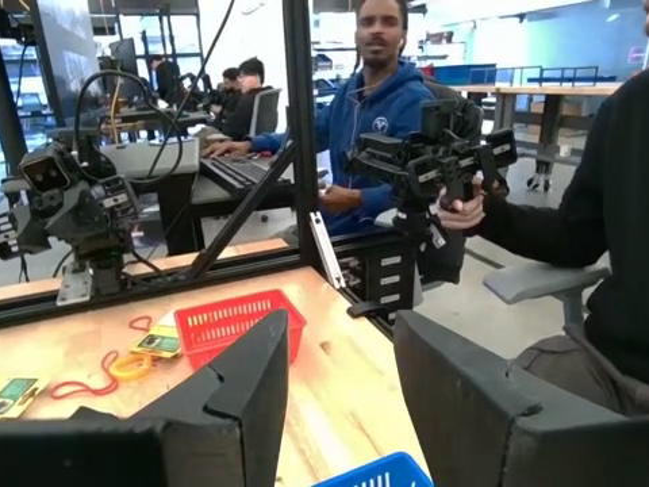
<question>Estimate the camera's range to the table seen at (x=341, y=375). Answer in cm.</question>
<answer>53.2cm</answer>
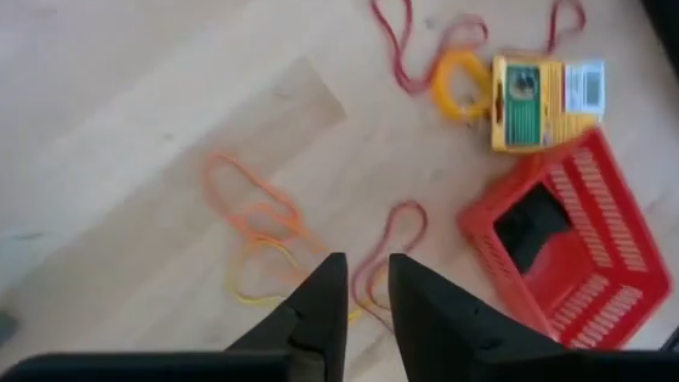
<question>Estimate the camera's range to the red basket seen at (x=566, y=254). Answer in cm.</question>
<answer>33.5cm</answer>
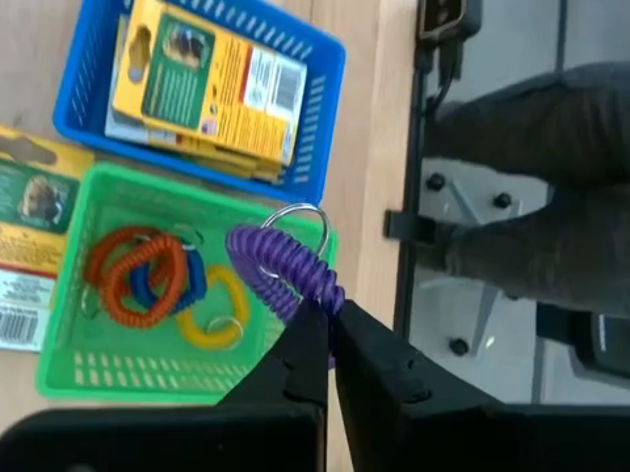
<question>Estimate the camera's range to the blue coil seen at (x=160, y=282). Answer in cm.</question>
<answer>25.6cm</answer>
